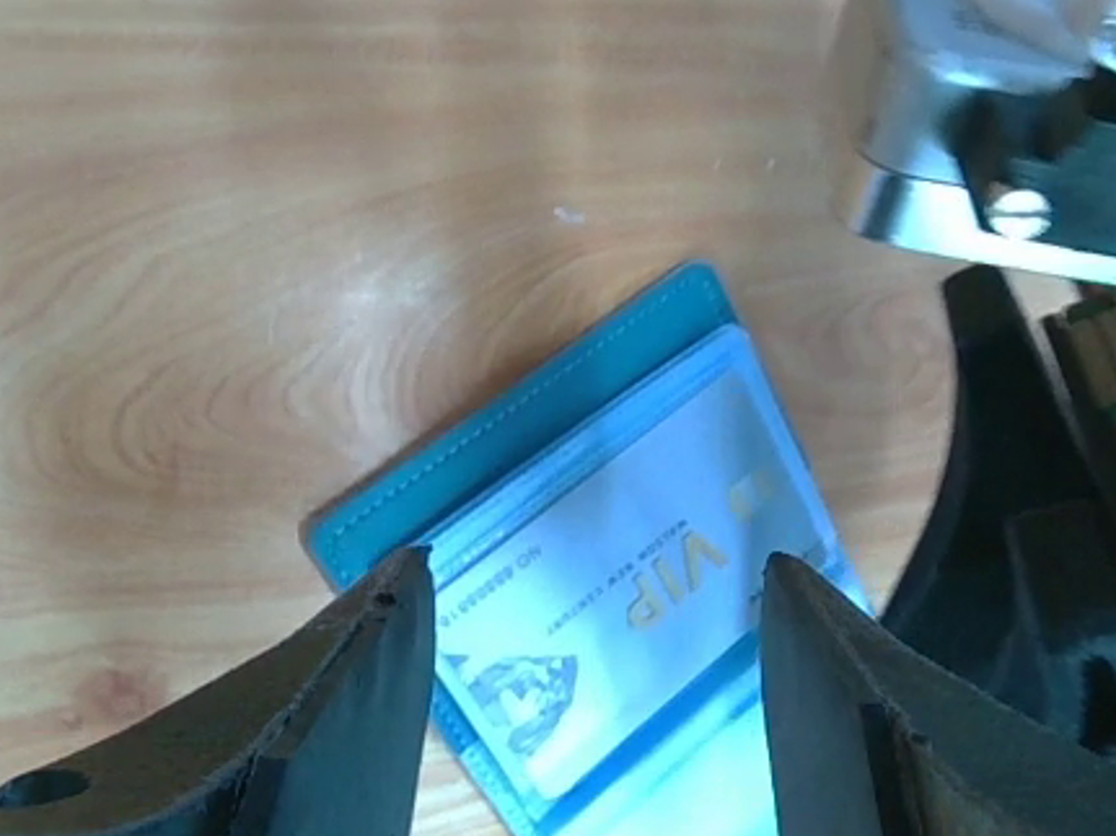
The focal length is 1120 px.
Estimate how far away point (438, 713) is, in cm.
22.5
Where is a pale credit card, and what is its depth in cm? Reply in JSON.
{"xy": [596, 609], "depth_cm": 23.5}
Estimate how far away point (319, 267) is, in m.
0.207
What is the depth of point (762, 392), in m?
0.247
